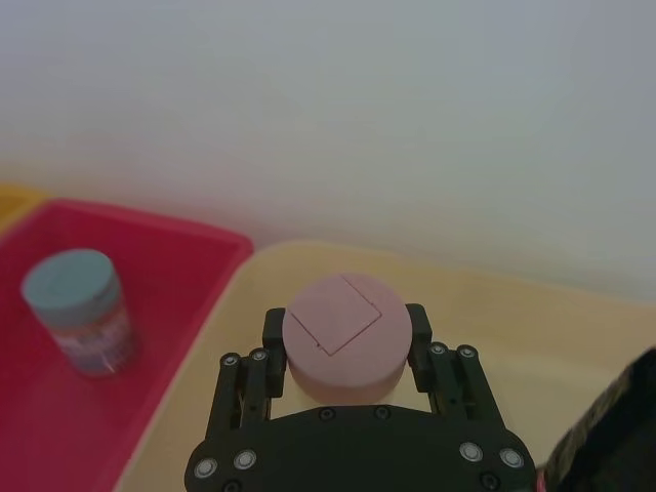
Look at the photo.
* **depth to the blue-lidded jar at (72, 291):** 0.237 m
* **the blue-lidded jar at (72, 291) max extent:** 0.088 m
